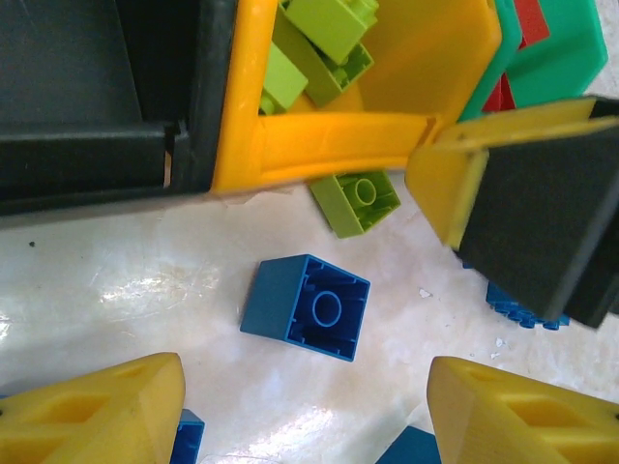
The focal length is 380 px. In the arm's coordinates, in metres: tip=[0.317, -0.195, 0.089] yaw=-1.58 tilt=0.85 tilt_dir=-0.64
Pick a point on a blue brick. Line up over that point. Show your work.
Blue brick: pixel (190, 430)
Going straight down, the gripper lands at: (202, 348)
Offset right in the picture ≈ -0.010 m
Offset up in the picture ≈ -0.025 m
Picture right, in the arm's axes = (cos(yaw), sin(yaw)) = (cos(-1.58), sin(-1.58)) = (-0.009, -1.000)
Picture up, in the arm's axes = (-sin(yaw), cos(yaw)) = (1.000, -0.009)
Move = offset right × picture right + offset up × picture up = -0.010 × (-0.009, -1.000) + (-0.025) × (1.000, -0.009) = (-0.025, 0.010) m
Target = tip + move = (0.317, -0.195) + (-0.025, 0.010) = (0.292, -0.185) m
Length of the move = √((-0.025)² + 0.010²) = 0.027 m
Already lined up (within 0.02 m)? 0.027 ≥ 0.02, so no
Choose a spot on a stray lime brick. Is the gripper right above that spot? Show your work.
Stray lime brick: pixel (355, 202)
Going straight down, the gripper lands at: (202, 348)
Offset right in the picture ≈ 0.063 m
Offset up in the picture ≈ 0.067 m
Picture right, in the arm's axes = (cos(yaw), sin(yaw)) = (cos(-1.58), sin(-1.58)) = (-0.009, -1.000)
Picture up, in the arm's axes = (-sin(yaw), cos(yaw)) = (1.000, -0.009)
Move = offset right × picture right + offset up × picture up = 0.063 × (-0.009, -1.000) + 0.067 × (1.000, -0.009) = (0.066, -0.064) m
Target = tip + move = (0.317, -0.195) + (0.066, -0.064) = (0.383, -0.259) m
Length of the move = √(0.066² + (-0.064)²) = 0.092 m
Lined up (within 0.02 m)? 0.092 ≥ 0.02, so no
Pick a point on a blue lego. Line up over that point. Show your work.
Blue lego: pixel (306, 304)
Going straight down, the gripper lands at: (202, 348)
Offset right in the picture ≈ 0.028 m
Offset up in the picture ≈ 0.018 m
Picture right, in the arm's axes = (cos(yaw), sin(yaw)) = (cos(-1.58), sin(-1.58)) = (-0.009, -1.000)
Picture up, in the arm's axes = (-sin(yaw), cos(yaw)) = (1.000, -0.009)
Move = offset right × picture right + offset up × picture up = 0.028 × (-0.009, -1.000) + 0.018 × (1.000, -0.009) = (0.018, -0.028) m
Target = tip + move = (0.317, -0.195) + (0.018, -0.028) = (0.335, -0.223) m
Length of the move = √(0.018² + (-0.028)²) = 0.033 m
Already lined up (within 0.02 m)? 0.033 ≥ 0.02, so no
